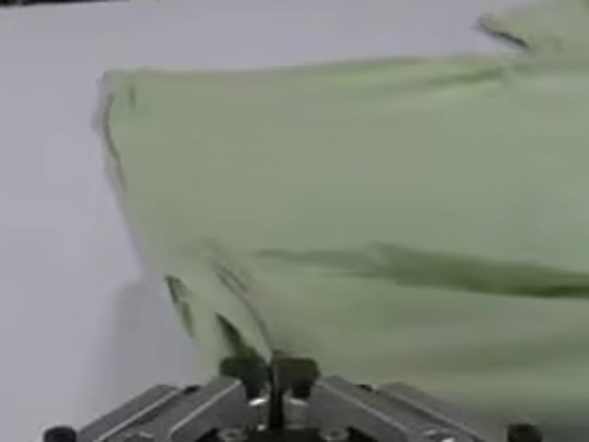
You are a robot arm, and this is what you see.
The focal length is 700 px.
Checking: how far is pixel <173, 264> from my camera right now, in centimetres?
Answer: 32.9 cm from the camera.
Straight-line distance, pixel <173, 264> to pixel <573, 90>, in centimetres?
Answer: Best guess: 34.3 cm.
Pixel <490, 205> and pixel <573, 90>: which is further from the camera?
Answer: It would be pixel <573, 90>.
